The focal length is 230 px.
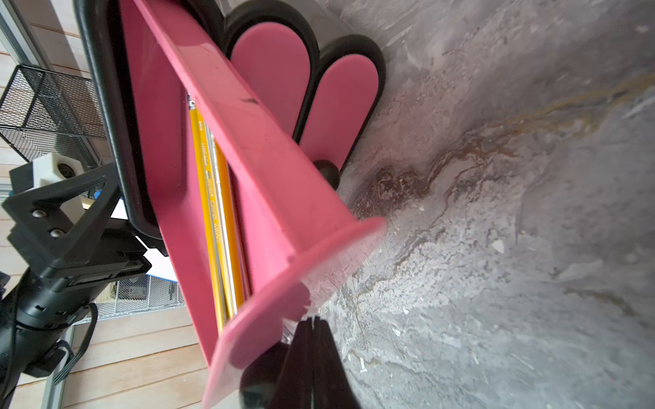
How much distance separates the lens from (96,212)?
7.19 inches

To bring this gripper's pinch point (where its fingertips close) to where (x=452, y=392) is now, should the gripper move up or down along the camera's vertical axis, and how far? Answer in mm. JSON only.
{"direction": "down", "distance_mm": 56}

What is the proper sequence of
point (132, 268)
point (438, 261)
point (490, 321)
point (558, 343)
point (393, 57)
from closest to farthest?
point (558, 343)
point (490, 321)
point (438, 261)
point (393, 57)
point (132, 268)

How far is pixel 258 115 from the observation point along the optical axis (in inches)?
3.23

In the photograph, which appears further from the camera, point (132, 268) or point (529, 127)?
point (132, 268)

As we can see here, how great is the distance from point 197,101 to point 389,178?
14.5 cm

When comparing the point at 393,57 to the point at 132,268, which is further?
the point at 132,268

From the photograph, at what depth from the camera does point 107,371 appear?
1.919 ft

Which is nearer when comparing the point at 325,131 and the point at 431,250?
the point at 431,250

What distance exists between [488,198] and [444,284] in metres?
0.06

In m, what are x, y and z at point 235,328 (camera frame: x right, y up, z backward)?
(-0.025, -0.038, -0.073)

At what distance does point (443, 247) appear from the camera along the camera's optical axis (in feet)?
0.47

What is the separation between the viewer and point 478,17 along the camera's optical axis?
0.409 ft

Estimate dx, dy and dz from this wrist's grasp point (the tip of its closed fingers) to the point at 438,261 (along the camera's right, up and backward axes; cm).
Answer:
(7.8, 1.5, -5.0)

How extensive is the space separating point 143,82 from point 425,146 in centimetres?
18.5

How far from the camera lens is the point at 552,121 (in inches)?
3.90

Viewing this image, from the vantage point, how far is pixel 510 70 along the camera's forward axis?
112mm

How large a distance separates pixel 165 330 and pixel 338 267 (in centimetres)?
80.5

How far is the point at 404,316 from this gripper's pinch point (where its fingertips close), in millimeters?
104

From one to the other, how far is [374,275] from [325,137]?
117mm

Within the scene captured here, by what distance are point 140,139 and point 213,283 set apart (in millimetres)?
111

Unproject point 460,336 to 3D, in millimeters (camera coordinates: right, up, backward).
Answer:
(85, -73, -133)

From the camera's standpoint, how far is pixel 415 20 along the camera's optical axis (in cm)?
16.1

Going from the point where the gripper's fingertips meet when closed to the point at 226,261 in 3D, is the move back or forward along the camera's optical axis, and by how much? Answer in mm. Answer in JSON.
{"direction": "forward", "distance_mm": 38}

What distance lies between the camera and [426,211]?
0.15 metres

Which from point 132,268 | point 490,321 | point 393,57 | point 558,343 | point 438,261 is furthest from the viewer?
point 132,268

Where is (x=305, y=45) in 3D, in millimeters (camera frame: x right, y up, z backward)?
(-5, 83, -131)
